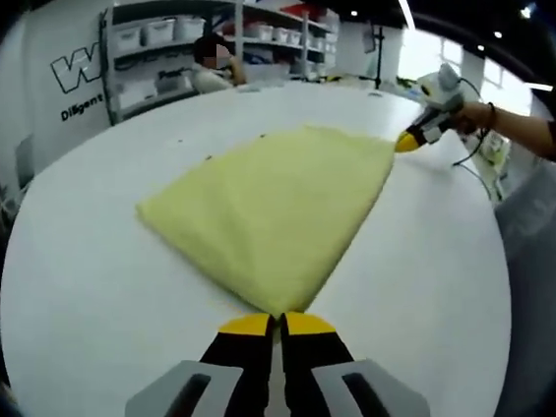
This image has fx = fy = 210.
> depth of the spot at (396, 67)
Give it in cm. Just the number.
391.8
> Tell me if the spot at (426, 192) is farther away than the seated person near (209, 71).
No.
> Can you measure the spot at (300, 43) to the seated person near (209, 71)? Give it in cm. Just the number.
259.8
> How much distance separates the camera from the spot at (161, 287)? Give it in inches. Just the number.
5.6
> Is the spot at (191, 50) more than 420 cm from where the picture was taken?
No.
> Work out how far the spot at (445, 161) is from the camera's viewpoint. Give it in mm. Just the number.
363
